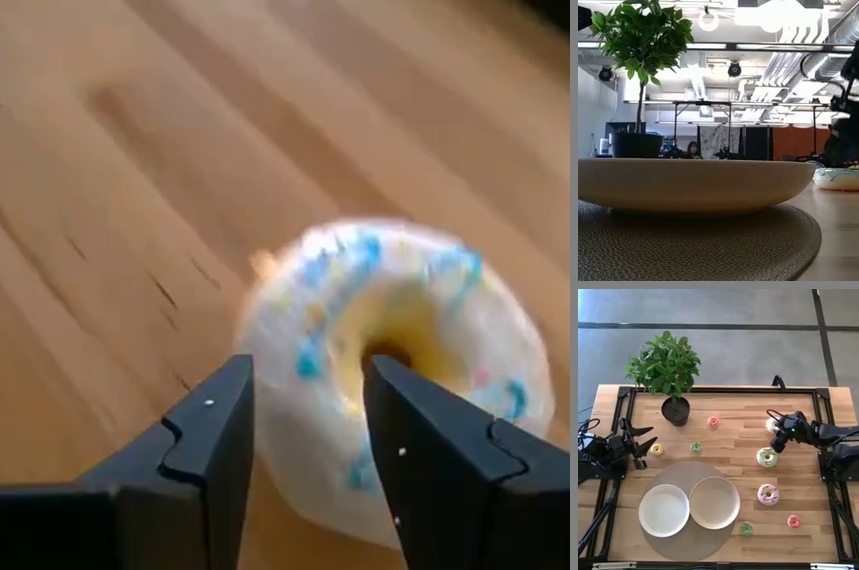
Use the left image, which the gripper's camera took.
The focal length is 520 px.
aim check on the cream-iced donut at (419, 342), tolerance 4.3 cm Yep.
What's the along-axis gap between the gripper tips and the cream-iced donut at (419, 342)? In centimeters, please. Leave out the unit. 2.2
